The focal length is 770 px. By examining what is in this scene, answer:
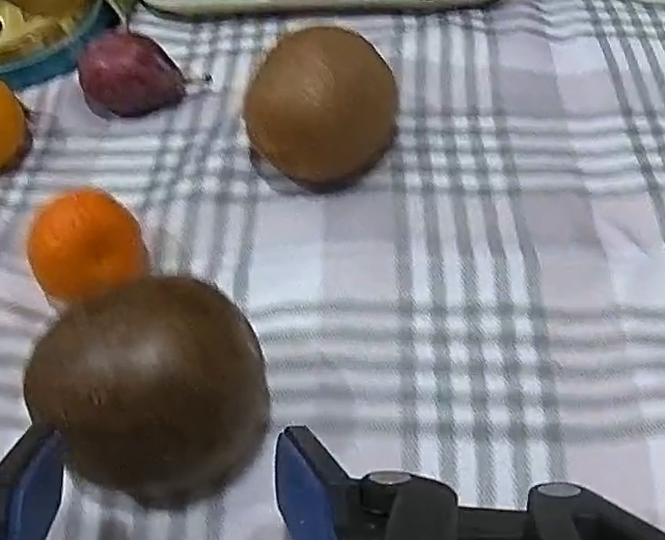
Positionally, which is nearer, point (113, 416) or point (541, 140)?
point (113, 416)

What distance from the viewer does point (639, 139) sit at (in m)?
0.291

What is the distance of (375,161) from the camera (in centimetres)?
29.4

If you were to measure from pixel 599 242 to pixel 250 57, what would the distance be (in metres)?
0.176

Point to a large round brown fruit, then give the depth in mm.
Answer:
[145,387], 184 mm

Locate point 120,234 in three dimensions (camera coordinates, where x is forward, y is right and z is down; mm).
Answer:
(248, -69, -12)

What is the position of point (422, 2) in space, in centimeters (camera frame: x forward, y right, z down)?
(34.3, 4.5, -12.2)

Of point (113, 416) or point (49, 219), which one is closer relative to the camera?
point (113, 416)

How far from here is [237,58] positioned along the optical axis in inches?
13.51

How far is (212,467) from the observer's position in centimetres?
19.7

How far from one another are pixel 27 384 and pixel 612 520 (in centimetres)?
16.2

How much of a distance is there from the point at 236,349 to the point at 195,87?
0.177 meters

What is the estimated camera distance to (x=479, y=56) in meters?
0.323

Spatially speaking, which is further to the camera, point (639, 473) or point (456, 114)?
point (456, 114)

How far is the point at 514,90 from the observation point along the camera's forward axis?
1.025 feet

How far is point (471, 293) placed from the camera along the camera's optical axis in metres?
0.251

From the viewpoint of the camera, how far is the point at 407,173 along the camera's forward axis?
29.0 cm

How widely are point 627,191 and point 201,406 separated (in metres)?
0.179
